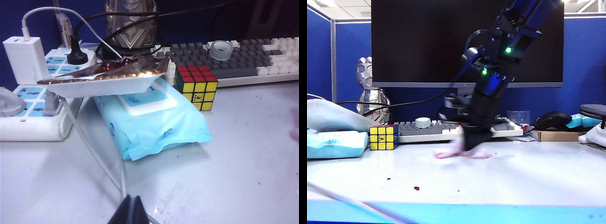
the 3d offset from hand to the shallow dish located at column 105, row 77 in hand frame It needs 0.040 m to the left, 0.008 m up and 0.136 m forward.
